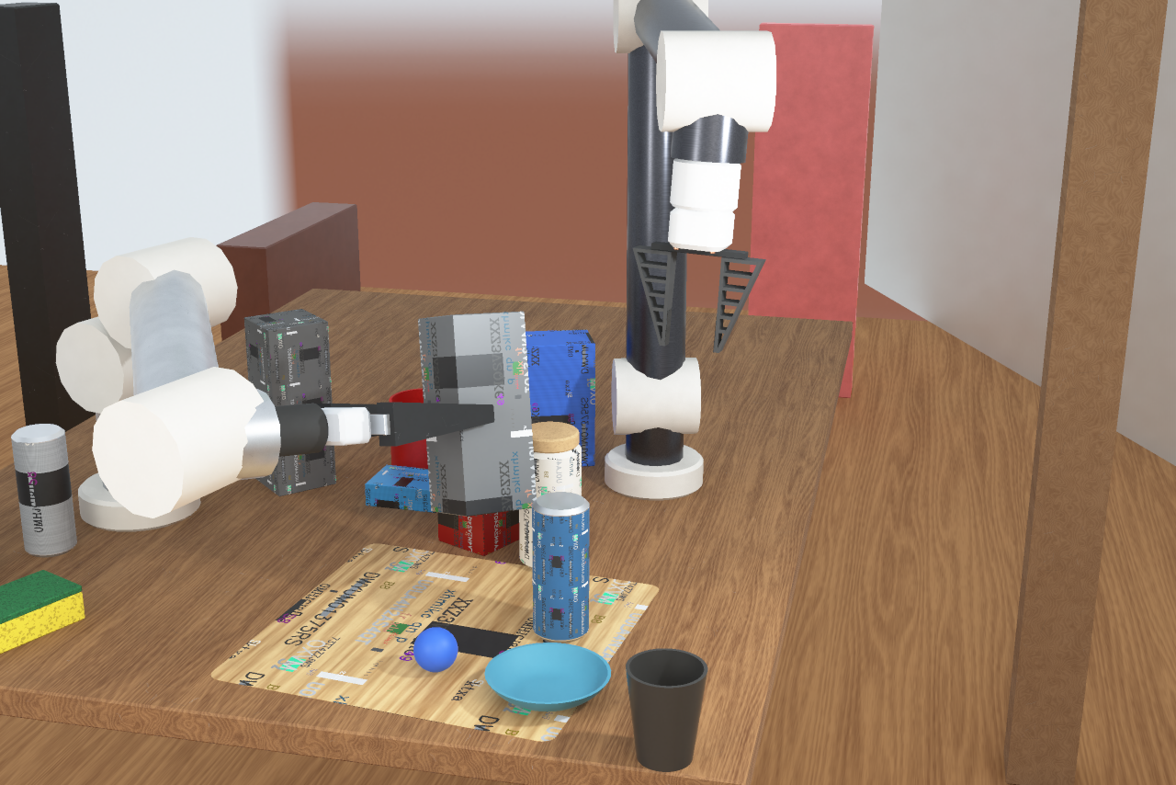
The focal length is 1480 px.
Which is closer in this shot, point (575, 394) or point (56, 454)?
point (56, 454)

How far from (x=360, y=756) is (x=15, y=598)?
395mm

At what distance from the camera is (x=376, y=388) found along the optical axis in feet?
6.990

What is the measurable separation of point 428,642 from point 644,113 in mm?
656

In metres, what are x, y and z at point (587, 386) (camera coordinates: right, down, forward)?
(-0.001, -0.007, 1.798)

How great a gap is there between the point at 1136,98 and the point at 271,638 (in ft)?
5.291

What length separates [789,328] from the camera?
245.2 centimetres

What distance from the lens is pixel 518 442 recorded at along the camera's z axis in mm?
1416

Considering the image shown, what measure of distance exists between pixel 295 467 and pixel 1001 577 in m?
2.269

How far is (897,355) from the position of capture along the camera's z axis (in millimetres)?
5340

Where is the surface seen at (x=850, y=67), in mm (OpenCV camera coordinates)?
(806, -998, 4541)

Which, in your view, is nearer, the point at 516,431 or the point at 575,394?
the point at 516,431

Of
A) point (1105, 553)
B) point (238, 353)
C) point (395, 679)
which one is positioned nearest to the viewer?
point (395, 679)

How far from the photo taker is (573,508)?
1.345 meters

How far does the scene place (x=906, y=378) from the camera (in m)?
5.072

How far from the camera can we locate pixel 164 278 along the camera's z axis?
150.4cm

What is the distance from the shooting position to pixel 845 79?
455.5 centimetres

